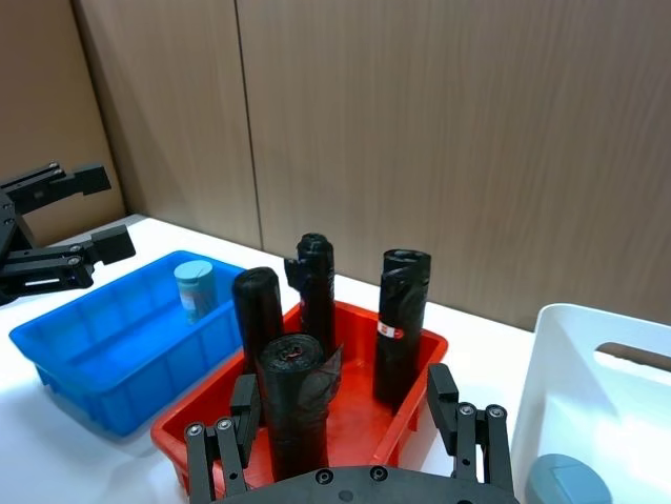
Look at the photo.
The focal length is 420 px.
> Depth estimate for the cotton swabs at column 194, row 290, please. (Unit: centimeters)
approximately 52.7 cm
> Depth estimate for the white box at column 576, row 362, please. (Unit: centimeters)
approximately 41.2 cm
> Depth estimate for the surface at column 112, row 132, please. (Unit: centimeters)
approximately 85.2 cm
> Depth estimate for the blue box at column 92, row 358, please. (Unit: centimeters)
approximately 50.7 cm
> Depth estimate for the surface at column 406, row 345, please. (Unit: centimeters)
approximately 40.3 cm
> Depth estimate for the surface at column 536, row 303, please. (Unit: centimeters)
approximately 53.1 cm
